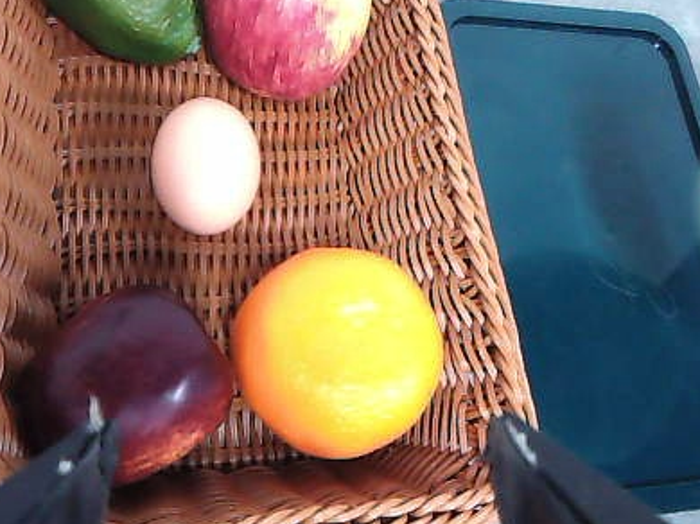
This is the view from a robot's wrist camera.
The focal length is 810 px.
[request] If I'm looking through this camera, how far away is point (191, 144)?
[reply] 31.3 cm or so.
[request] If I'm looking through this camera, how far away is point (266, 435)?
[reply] 32.0 cm or so.
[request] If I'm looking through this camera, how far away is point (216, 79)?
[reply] 37.1 cm or so.
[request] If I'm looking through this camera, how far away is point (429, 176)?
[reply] 34.1 cm or so.
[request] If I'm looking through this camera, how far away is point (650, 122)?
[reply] 46.2 cm or so.
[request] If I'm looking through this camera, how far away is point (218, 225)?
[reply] 31.5 cm or so.
